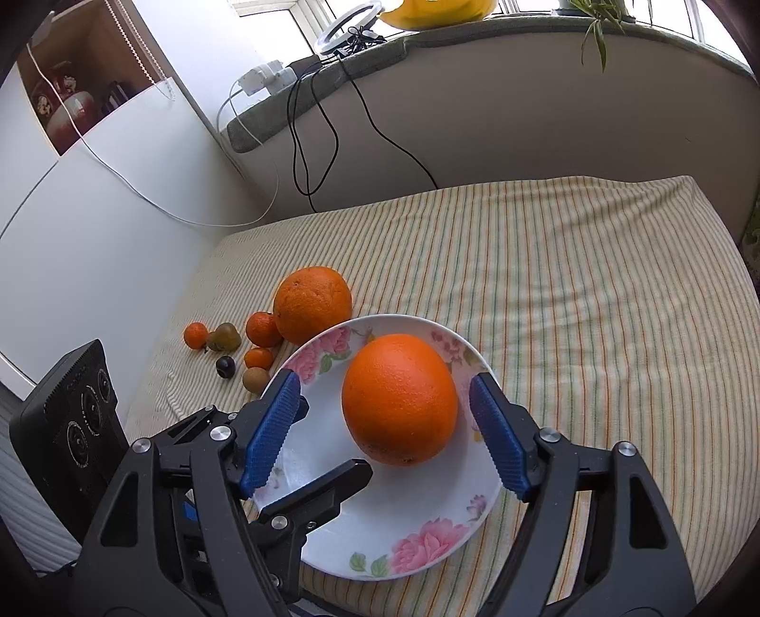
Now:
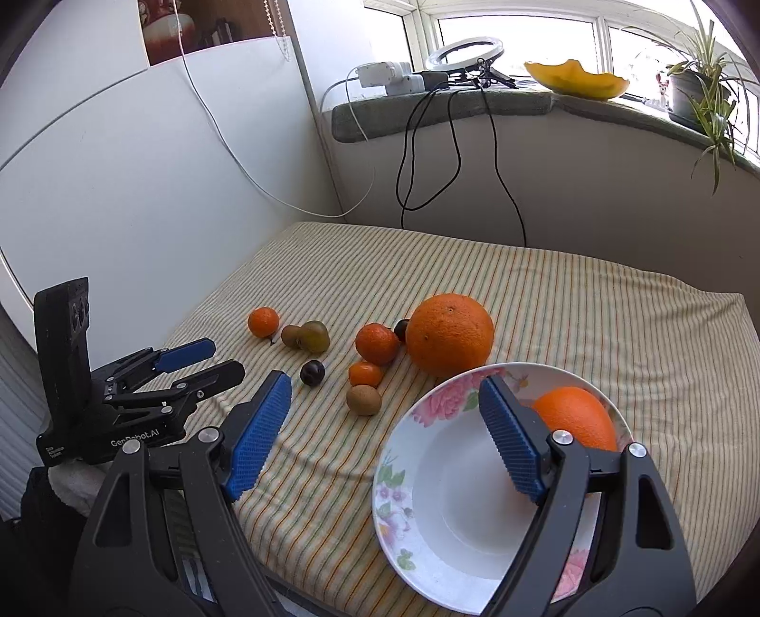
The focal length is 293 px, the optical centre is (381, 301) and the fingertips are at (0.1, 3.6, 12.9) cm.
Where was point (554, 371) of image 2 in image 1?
[397, 318]
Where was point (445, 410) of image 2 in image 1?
[302, 376]
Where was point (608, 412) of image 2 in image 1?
[462, 353]
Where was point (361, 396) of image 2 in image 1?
[249, 377]
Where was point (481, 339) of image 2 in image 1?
[323, 304]
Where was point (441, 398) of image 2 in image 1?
[296, 366]
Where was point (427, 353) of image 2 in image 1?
[283, 328]
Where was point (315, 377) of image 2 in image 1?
[226, 370]
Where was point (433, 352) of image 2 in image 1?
[285, 326]
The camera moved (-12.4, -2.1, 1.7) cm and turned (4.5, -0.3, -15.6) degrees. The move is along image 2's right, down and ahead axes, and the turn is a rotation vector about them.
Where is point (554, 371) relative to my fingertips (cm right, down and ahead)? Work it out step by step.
In image 1: (397, 318)
Lens distortion: too large to triangulate
Depth ≈ 18.8 cm
Right of the camera ≈ 13.0 cm
Down from the camera ≈ 5.3 cm
Offset = (right, down, depth) - fingertips = (13.0, 5.3, 18.8) - (0.1, 3.6, 12.9) = (12.9, 1.7, 5.9) cm
Would closing now pinch that exact spot? no
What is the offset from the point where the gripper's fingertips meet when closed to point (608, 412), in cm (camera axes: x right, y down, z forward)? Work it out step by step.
In image 1: (462, 353)
Lens distortion: too large to triangulate
Depth ≈ 15.2 cm
Right of the camera ≈ 16.3 cm
Down from the camera ≈ 8.0 cm
Offset = (right, down, depth) - fingertips = (16.3, 8.0, 15.2) - (0.1, 3.6, 12.9) = (16.2, 4.4, 2.3) cm
Would closing now pinch that exact spot? no
